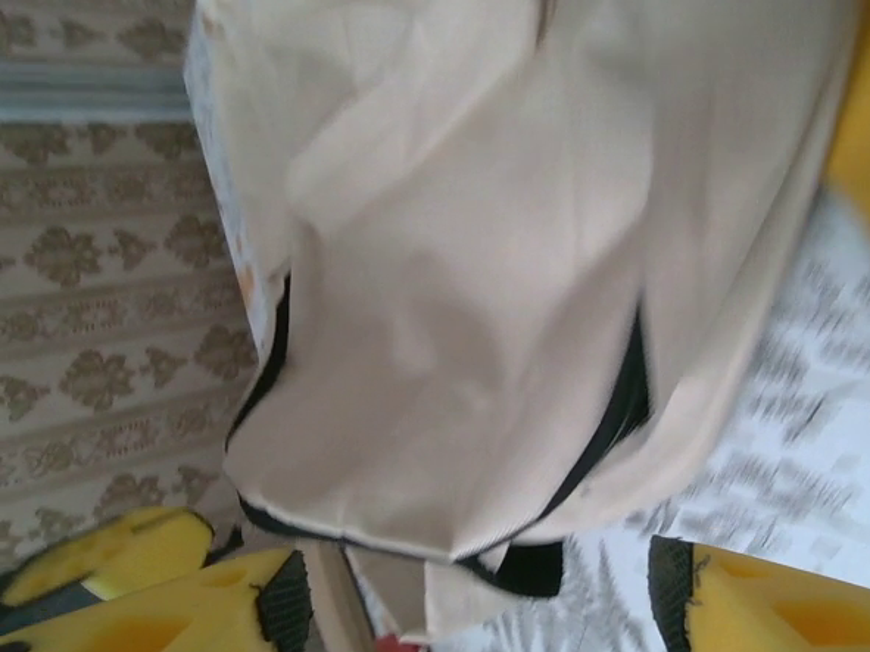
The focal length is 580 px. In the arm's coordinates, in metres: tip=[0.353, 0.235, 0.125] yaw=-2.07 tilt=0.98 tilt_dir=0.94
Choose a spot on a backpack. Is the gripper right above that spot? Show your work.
Backpack: pixel (486, 250)
Spot straight below the gripper: (824, 405)
Error right in the image: about -0.119 m
Error up in the image: about 0.030 m
Image right, in the arm's axes = (cos(yaw), sin(yaw)) = (cos(-2.07), sin(-2.07)) = (-0.479, -0.878)
Image up, in the arm's axes = (-sin(yaw), cos(yaw)) = (0.878, -0.479)
Move = error right * image right + error up * image up = -0.119 * (-0.479, -0.878) + 0.030 * (0.878, -0.479) = (0.083, 0.090) m
Goal = tip + move = (0.353, 0.235) + (0.083, 0.090) = (0.436, 0.325) m
Length of the move = sqrt(0.083^2 + 0.090^2) = 0.122 m
Lined up (within 0.02 m)? 0.122 >= 0.02, so no
